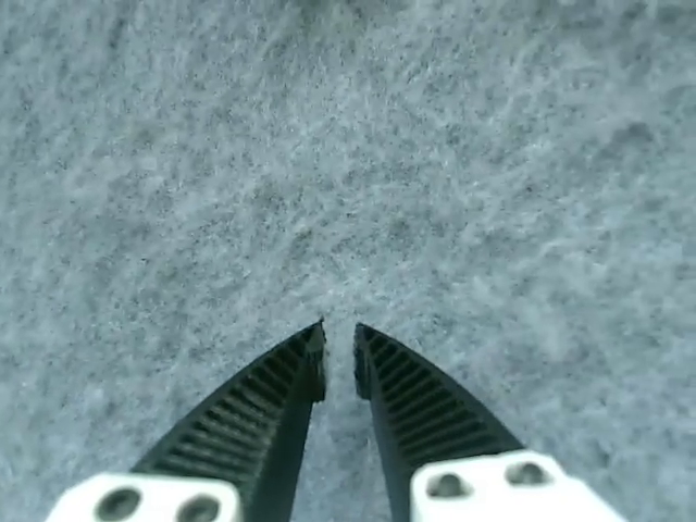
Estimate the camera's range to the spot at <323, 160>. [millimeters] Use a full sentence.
The camera is separated from the spot at <323, 160> by 141mm.
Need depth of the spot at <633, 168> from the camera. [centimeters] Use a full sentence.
Seen from the camera, the spot at <633, 168> lies at a depth of 11.9cm.
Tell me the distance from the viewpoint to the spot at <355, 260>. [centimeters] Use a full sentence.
Seen from the camera, the spot at <355, 260> lies at a depth of 13.7cm.
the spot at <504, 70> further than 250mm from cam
no
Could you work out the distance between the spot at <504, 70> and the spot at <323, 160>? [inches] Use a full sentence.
The estimated distance from the spot at <323, 160> to the spot at <504, 70> is 2.1in.
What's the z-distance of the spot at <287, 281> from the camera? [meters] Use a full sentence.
The estimated depth of the spot at <287, 281> from the camera is 0.142m.
